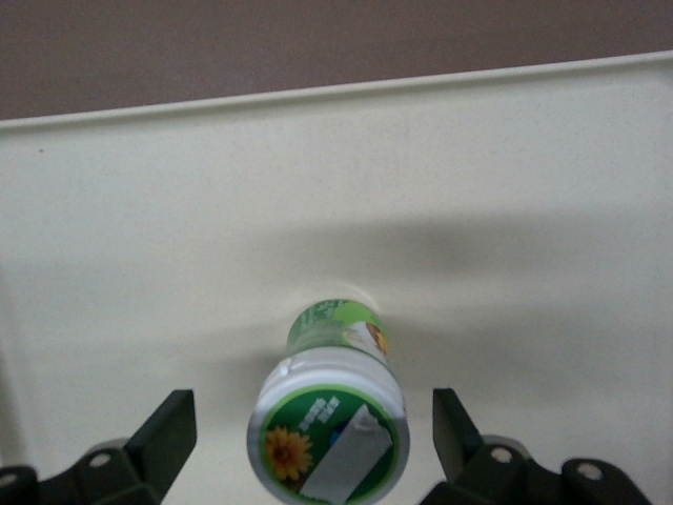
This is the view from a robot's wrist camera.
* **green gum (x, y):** (328, 420)
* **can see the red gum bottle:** no
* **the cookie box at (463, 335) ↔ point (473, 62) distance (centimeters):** not in this picture
